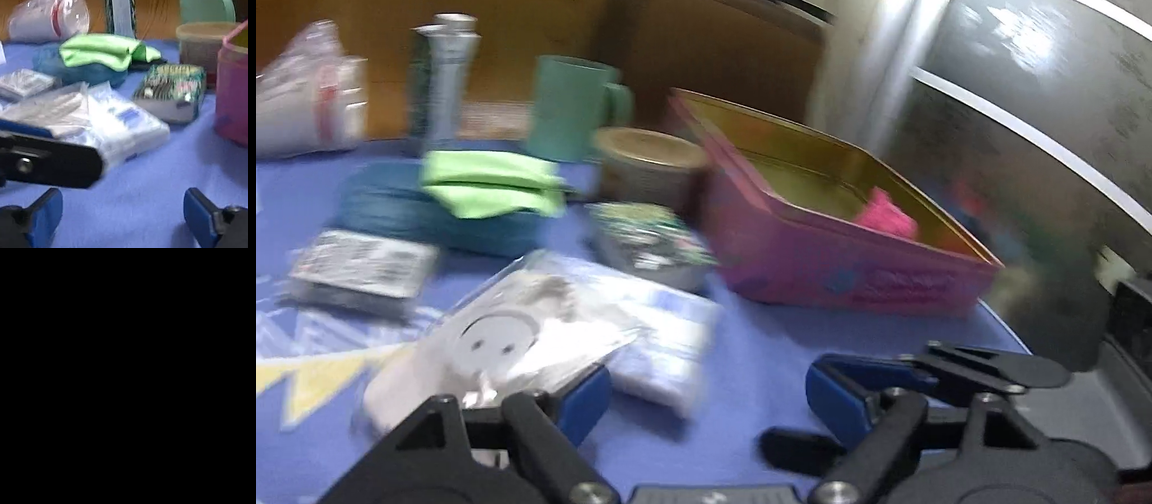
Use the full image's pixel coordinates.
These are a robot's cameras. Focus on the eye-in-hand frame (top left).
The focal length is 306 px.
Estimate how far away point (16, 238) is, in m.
0.074
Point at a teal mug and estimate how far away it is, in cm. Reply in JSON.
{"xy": [204, 2], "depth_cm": 39.3}
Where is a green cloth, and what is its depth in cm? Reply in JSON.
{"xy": [106, 49], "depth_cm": 31.6}
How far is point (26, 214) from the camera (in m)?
0.097
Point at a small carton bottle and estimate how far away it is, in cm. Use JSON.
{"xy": [120, 0], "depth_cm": 44.9}
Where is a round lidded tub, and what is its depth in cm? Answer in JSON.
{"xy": [202, 41], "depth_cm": 27.9}
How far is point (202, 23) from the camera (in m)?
0.329
